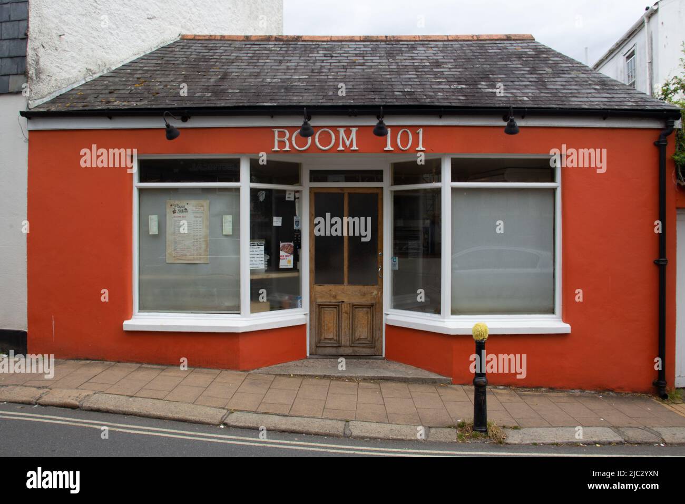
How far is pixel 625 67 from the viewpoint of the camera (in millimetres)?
16484

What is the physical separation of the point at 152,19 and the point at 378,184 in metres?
5.26

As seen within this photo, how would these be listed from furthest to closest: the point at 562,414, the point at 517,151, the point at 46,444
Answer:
the point at 517,151 → the point at 562,414 → the point at 46,444

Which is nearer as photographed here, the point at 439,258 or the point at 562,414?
the point at 562,414

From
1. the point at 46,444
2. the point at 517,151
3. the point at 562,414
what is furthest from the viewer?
the point at 517,151

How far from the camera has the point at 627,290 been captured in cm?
708

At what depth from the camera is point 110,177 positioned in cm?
724

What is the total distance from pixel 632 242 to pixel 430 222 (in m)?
2.89

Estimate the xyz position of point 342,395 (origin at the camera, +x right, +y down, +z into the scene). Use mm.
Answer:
(-3, 1866, 6367)

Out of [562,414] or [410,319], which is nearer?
[562,414]

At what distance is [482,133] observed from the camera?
7.09 metres

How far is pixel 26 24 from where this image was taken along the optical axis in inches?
288

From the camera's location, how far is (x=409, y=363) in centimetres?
754

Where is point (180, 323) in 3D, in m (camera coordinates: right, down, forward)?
(-2.39, 1.05, 7.22)

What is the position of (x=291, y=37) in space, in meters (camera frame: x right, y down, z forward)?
(-0.99, -4.13, 9.45)

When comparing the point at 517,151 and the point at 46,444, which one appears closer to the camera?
the point at 46,444

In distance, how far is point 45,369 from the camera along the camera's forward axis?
6.80 m

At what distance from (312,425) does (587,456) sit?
2.87 m

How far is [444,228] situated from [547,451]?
3287mm

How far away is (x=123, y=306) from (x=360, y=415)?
392 centimetres

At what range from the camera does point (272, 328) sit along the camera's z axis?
7449 mm

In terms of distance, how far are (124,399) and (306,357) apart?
288 centimetres

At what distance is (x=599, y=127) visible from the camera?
708 cm
